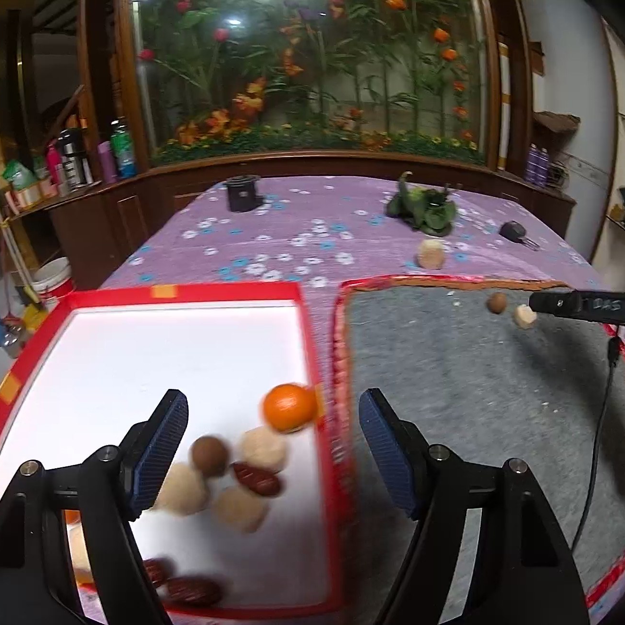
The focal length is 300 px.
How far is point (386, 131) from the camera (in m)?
1.152
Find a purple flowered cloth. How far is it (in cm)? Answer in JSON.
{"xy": [318, 233], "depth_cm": 43.0}
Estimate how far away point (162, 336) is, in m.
0.259
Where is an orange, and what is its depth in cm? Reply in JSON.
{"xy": [288, 406], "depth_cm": 16.8}
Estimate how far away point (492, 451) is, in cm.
14.5
